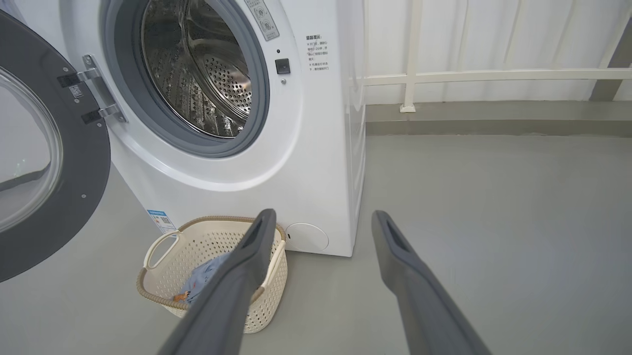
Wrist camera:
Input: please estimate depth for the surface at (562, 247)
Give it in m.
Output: Roughly 0.540 m.
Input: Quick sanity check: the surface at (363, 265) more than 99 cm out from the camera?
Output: no
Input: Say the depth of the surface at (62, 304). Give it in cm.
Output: About 58.9 cm from the camera.
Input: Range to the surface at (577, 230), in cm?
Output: I'd say 57.2 cm.
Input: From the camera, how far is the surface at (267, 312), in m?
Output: The camera is 0.458 m from the surface at (267, 312).
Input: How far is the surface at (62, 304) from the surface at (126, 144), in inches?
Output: About 18.3 in apart.
